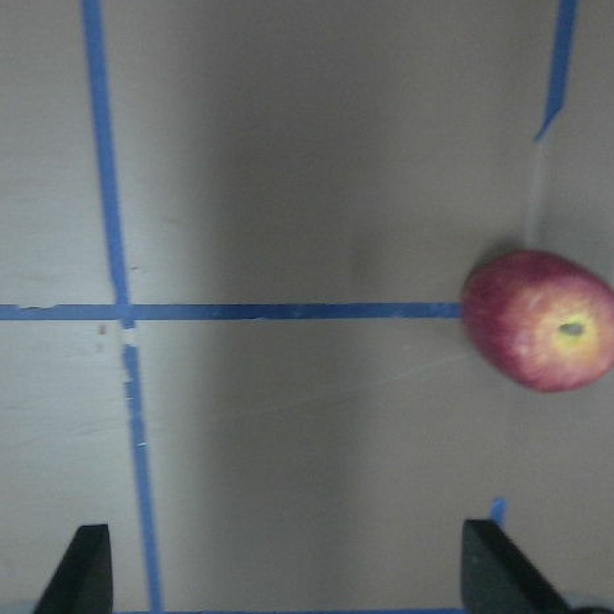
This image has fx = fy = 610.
**Estimate the gripper-frame move that brings the fingertips to the apple. (in cm) Positive means left and down and forward.**
[-14.2, -3.9, 15.3]

